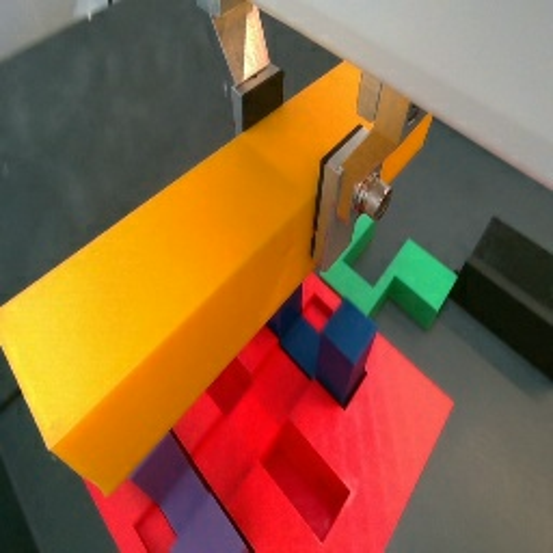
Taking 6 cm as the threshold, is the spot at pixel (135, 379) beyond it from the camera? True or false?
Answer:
True
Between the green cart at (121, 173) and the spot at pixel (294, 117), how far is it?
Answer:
I can't find the green cart in this picture.
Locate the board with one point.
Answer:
(327, 459)
